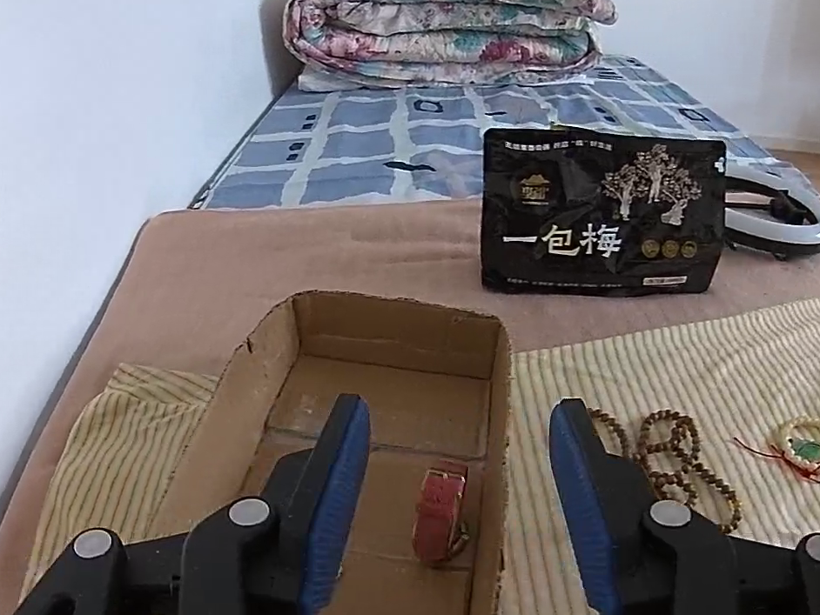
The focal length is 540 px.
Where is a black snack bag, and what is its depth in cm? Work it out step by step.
Location: (602, 226)
Edges: (599, 294), (605, 131)
Size in the image = √((605 − 599)² + (294 − 131)²) = 163 px
Actual size ≈ 15.3 cm
Distance = focal length × actual size / size in the image = 540 × 15.3 / 163 = 50.7 cm
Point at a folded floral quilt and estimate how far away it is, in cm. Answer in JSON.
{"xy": [446, 13], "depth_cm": 108.0}
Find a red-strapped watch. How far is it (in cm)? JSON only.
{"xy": [441, 501], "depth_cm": 25.9}
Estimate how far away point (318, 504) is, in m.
0.083
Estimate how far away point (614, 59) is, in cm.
151.7
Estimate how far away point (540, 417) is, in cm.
37.7
